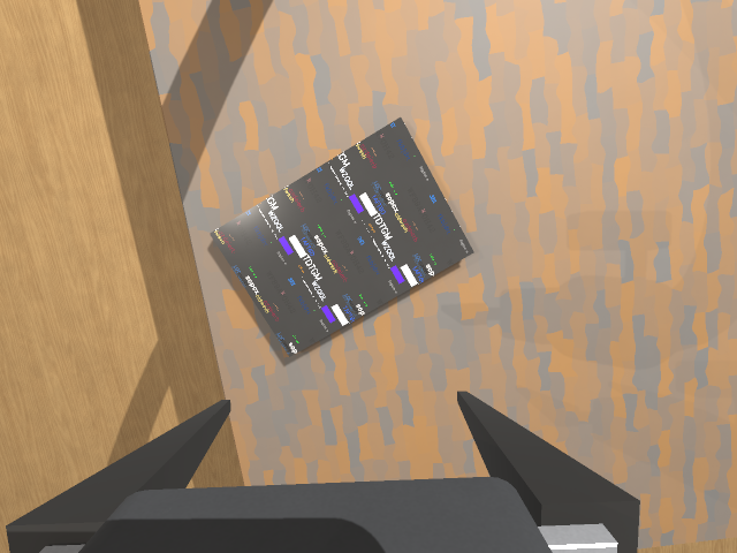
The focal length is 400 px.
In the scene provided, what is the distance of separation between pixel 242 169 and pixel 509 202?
28.6 cm

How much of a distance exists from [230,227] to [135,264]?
83.8 centimetres

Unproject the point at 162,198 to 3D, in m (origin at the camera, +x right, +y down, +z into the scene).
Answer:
(-0.542, -0.205, 1.063)

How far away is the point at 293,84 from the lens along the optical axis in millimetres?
411

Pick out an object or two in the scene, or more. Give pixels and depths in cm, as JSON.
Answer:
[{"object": "book", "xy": [343, 239], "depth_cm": 41.6}]

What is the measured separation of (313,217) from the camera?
41.2 centimetres

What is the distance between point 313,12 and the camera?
400mm

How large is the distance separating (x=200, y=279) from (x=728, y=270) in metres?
0.582

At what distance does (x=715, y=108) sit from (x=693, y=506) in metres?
0.463

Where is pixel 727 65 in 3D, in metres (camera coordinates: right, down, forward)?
(0.363, -0.214, 0.408)

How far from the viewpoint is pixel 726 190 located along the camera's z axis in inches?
16.91

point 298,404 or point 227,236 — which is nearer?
point 227,236

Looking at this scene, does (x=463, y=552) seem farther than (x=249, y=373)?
No

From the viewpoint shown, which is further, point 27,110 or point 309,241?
point 27,110

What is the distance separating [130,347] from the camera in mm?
1134

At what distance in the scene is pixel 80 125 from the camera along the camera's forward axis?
1031 mm

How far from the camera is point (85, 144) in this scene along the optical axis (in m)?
1.039

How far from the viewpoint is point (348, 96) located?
0.413 meters
